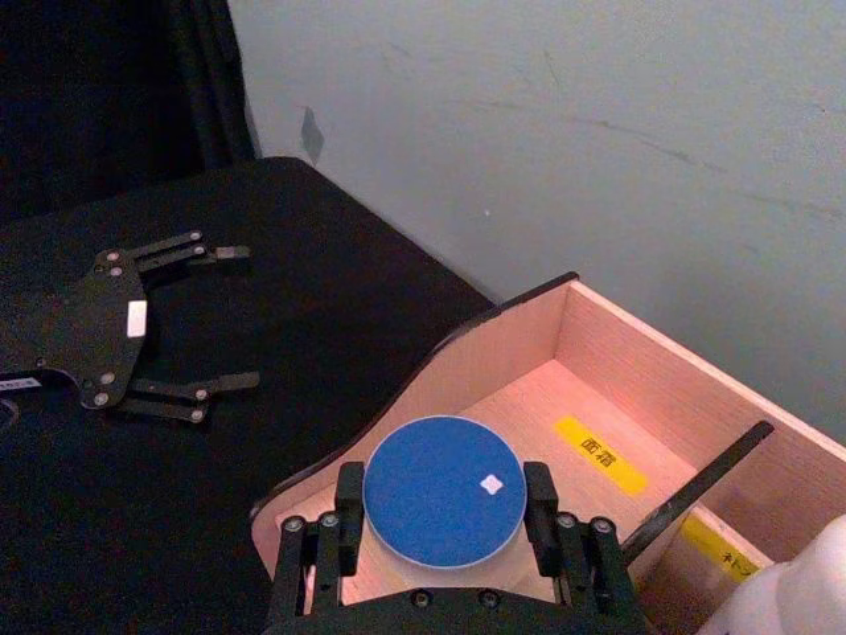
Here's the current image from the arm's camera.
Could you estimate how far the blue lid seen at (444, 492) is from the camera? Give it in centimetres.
About 15 centimetres.
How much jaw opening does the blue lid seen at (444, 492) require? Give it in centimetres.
About 5 centimetres.
